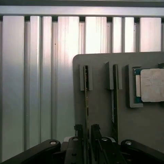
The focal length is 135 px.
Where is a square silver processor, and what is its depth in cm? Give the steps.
Position in the image: (155, 85)
Opposite edges: (155, 68), (157, 101)
Apparent span = √((157 - 155)² + (101 - 68)²) = 33 px
Actual span ≈ 4.4 cm
Distance = focal length · actual span / apparent span = 135 · 4.4 / 33 = 18.0 cm
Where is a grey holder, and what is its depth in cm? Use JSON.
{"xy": [100, 102], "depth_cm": 18.7}
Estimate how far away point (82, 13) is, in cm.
19.6
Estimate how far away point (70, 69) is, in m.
0.195
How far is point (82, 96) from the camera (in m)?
0.188
